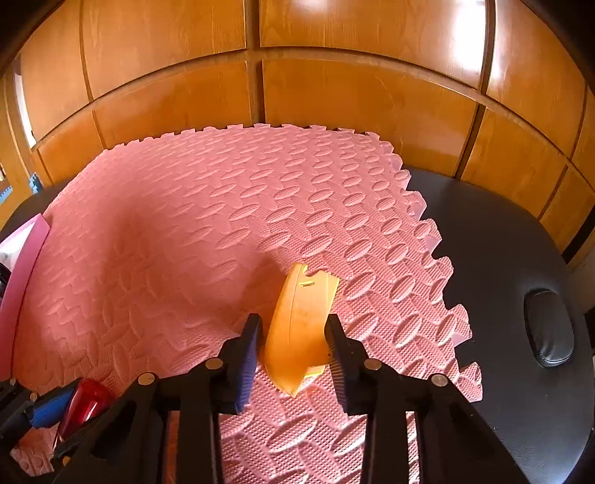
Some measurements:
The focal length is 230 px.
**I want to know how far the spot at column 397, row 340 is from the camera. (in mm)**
The camera is 122 millimeters from the spot at column 397, row 340.

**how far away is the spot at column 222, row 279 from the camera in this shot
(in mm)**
Close to 149 millimeters.

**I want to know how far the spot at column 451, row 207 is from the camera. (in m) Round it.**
Around 0.24 meters.

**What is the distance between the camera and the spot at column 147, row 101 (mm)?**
Its depth is about 287 millimeters.

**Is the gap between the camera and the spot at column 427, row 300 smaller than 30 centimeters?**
Yes.

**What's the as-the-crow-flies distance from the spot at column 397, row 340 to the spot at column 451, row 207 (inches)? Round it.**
Roughly 9 inches.

